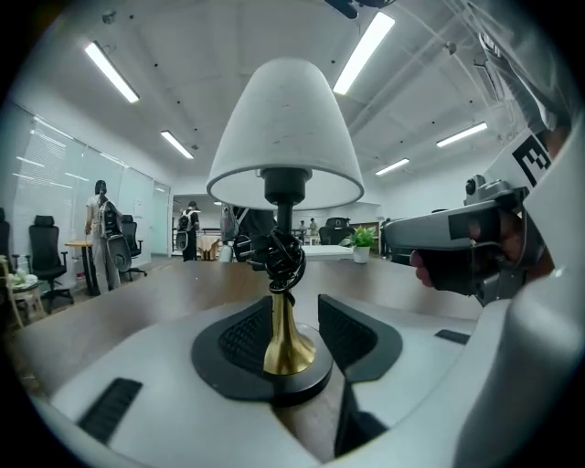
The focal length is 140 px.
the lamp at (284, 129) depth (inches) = 3
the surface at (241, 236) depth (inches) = 43
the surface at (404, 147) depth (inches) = 118
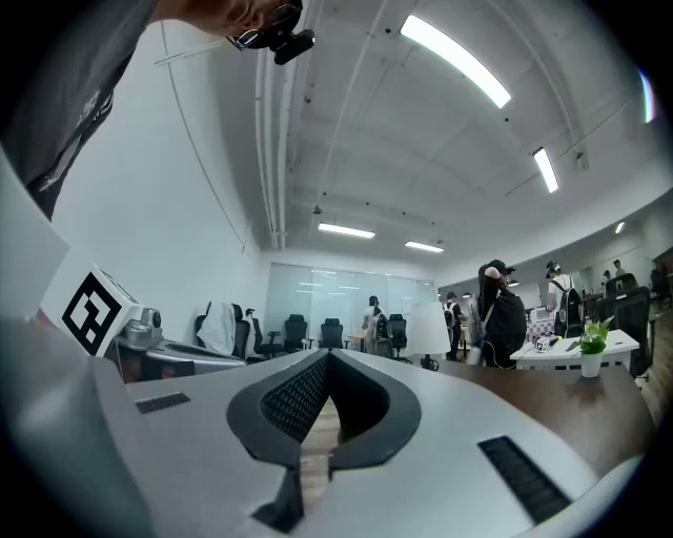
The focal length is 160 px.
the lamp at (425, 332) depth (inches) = 18
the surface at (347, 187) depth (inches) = 125
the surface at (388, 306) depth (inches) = 164
